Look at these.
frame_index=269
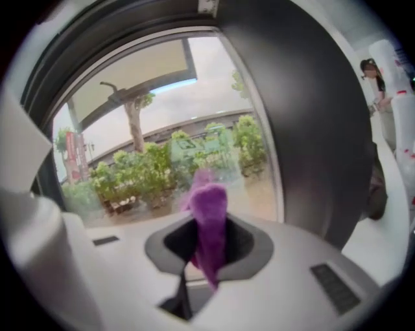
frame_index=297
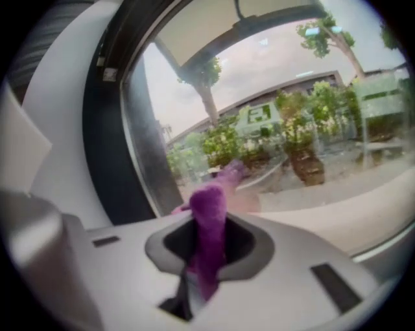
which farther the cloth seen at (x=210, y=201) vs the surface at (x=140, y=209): surface at (x=140, y=209)
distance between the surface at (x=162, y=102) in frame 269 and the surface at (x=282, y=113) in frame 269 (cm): 15.7
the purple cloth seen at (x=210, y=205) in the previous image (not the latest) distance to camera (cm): 8.9
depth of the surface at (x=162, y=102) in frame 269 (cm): 12.0
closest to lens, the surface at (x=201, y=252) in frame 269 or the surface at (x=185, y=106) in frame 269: surface at (x=201, y=252) in frame 269
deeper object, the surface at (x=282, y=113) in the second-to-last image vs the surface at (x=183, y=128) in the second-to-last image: surface at (x=183, y=128) in the second-to-last image
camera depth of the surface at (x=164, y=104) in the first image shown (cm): 12.1
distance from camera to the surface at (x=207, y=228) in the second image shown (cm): 8.0
